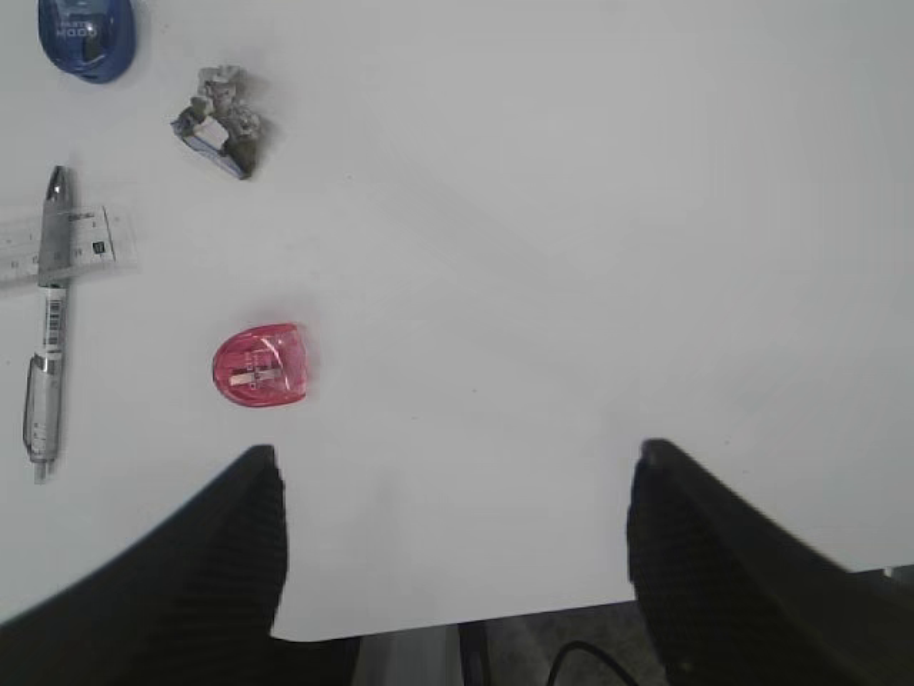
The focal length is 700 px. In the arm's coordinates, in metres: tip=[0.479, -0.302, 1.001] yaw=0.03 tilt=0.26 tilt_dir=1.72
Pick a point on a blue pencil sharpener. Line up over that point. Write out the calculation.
Blue pencil sharpener: pixel (87, 36)
Going straight down, the gripper lands at: (458, 292)
Error right in the picture ~ -0.161 m
Error up in the picture ~ 0.114 m
Picture right, in the arm's axes = (cos(yaw), sin(yaw)) = (cos(0.03), sin(0.03)) = (1.000, 0.030)
Picture up, in the arm's axes = (-sin(yaw), cos(yaw)) = (-0.030, 1.000)
Move = error right * picture right + error up * picture up = -0.161 * (1.000, 0.030) + 0.114 * (-0.030, 1.000) = (-0.164, 0.109) m
Goal = tip + move = (0.479, -0.302) + (-0.164, 0.109) = (0.315, -0.193) m
Distance to move = sqrt((-0.164)**2 + 0.109**2) = 0.197 m
Lined up already (within 0.02 m)? 0.197 >= 0.02, so no
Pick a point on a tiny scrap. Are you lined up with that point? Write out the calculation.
Tiny scrap: pixel (217, 127)
Going straight down, the gripper lands at: (458, 292)
Error right in the picture ~ -0.104 m
Error up in the picture ~ 0.074 m
Picture right, in the arm's axes = (cos(yaw), sin(yaw)) = (cos(0.03), sin(0.03)) = (1.000, 0.030)
Picture up, in the arm's axes = (-sin(yaw), cos(yaw)) = (-0.030, 1.000)
Move = error right * picture right + error up * picture up = -0.104 * (1.000, 0.030) + 0.074 * (-0.030, 1.000) = (-0.106, 0.071) m
Goal = tip + move = (0.479, -0.302) + (-0.106, 0.071) = (0.373, -0.231) m
Distance to move = sqrt((-0.106)**2 + 0.071**2) = 0.128 m
Lined up (within 0.02 m)? 0.128 >= 0.02, so no
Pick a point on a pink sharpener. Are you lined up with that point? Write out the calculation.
Pink sharpener: pixel (259, 365)
Going straight down, the gripper lands at: (458, 292)
Error right in the picture ~ -0.091 m
Error up in the picture ~ -0.031 m
Picture right, in the arm's axes = (cos(yaw), sin(yaw)) = (cos(0.03), sin(0.03)) = (1.000, 0.030)
Picture up, in the arm's axes = (-sin(yaw), cos(yaw)) = (-0.030, 1.000)
Move = error right * picture right + error up * picture up = -0.091 * (1.000, 0.030) + (-0.031) * (-0.030, 1.000) = (-0.090, -0.034) m
Goal = tip + move = (0.479, -0.302) + (-0.090, -0.034) = (0.389, -0.336) m
Distance to move = sqrt((-0.090)**2 + (-0.034)**2) = 0.096 m
Lined up (within 0.02 m)? 0.096 >= 0.02, so no
